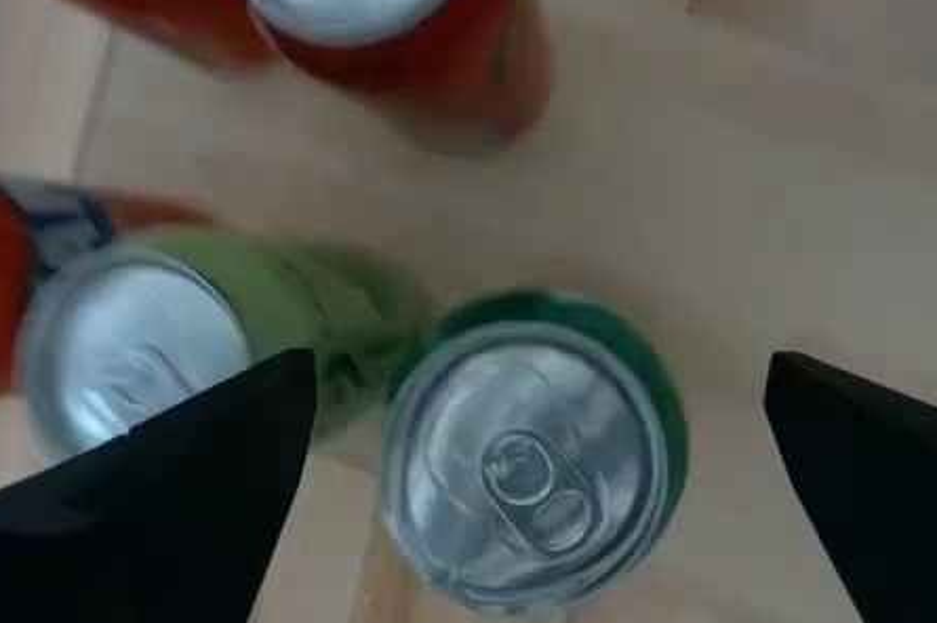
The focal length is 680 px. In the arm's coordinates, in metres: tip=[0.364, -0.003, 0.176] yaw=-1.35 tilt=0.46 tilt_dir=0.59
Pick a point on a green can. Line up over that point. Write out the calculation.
Green can: at (533, 461)
Where the gripper would land: (557, 379)
Gap right in the picture ~ -0.004 m
Gap up in the picture ~ -0.015 m
Picture right, in the arm's axes = (cos(yaw), sin(yaw)) = (cos(-1.35), sin(-1.35)) = (0.219, -0.976)
Picture up, in the arm's axes = (-sin(yaw), cos(yaw)) = (0.976, 0.219)
Move = gap right * picture right + gap up * picture up = -0.004 * (0.219, -0.976) + (-0.015) * (0.976, 0.219) = (-0.016, 0.001) m
Target = tip + move = (0.364, -0.003) + (-0.016, 0.001) = (0.348, -0.002) m
Distance to move = sqrt((-0.016)**2 + 0.001**2) = 0.016 m
Lined up before the move (within 0.02 m)? 0.016 < 0.02, so yes
